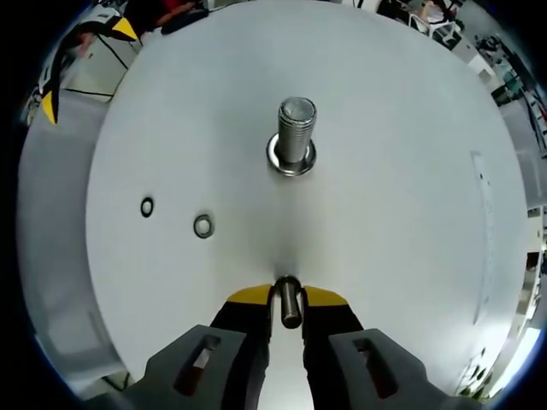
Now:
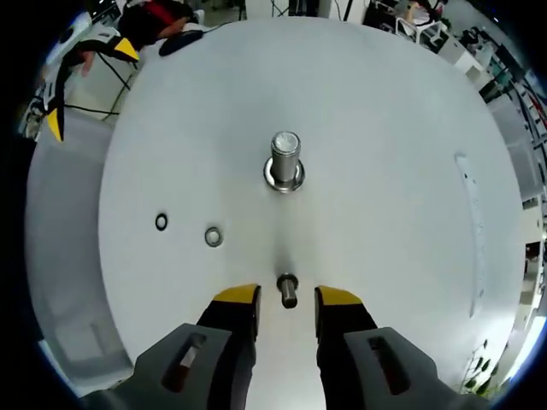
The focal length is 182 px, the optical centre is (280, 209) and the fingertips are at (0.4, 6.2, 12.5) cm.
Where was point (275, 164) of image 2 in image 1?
[282, 140]
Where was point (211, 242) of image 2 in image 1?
[200, 232]
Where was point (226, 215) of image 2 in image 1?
[220, 202]
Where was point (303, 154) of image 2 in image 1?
[315, 134]
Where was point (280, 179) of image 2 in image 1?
[287, 160]
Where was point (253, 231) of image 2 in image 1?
[250, 221]
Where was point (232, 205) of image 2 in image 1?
[227, 189]
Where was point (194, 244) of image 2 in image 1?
[182, 235]
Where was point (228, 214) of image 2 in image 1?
[223, 201]
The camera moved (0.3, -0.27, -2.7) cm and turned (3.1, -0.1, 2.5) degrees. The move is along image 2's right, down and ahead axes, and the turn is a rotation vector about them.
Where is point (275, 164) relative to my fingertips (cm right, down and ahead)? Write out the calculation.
In image 1: (282, 140)
Lens distortion: too large to triangulate
Depth by eye: about 13.2 cm
Right of the camera = (x - centre x) * depth / focal length = (275 - 280) * 13.2 / 182 = -0.4 cm
Down from the camera = (y - centre y) * depth / focal length = (164 - 209) * 13.2 / 182 = -3.3 cm
From the fingertips = (right, down, depth) - fingertips = (-0.4, -3.3, 13.2) - (0.4, 6.2, 12.5) = (-0.8, -9.5, 0.7) cm
Between the fingers? no
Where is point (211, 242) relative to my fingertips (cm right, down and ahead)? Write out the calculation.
In image 1: (200, 232)
Lens distortion: small
Corrected for the turn = (200, 232) rotated by (-3.1, 0.1, -2.5) degrees = (201, 246)
Disparity in x = 201 - 211 = -10 px
Pixels from centre = 201 - 280 = -79 px
Depth = (focal length * move right - pixels from centre * move ahead) / disparity = (182 * 0.3 - (-79) * (-2.7)) / (-10) = (54.6 - 213.3) / (-10) = -158.7 / (-10) = 15.9 cm
Right of the camera: about -6.4 cm
Down from the camera: about 3.1 cm
From the fingertips = (right, down, depth) - fingertips = (-6.4, 3.1, 15.9) - (0.4, 6.2, 12.5) = (-6.8, -3.1, 3.4) cm
Between the fingers? no
